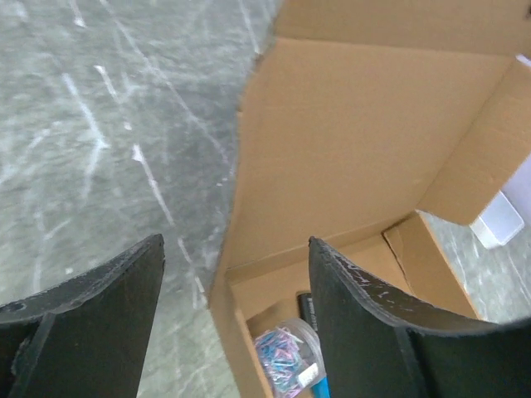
Question: Checking alignment with the plain brown corrugated cardboard box located at <399, 114>: does the arm go left or right?
Answer: Right.

Question: In gripper-forward terms, how far away is the plain brown corrugated cardboard box located at <399, 114> from the tips? Round it.
Answer: About 15 cm.

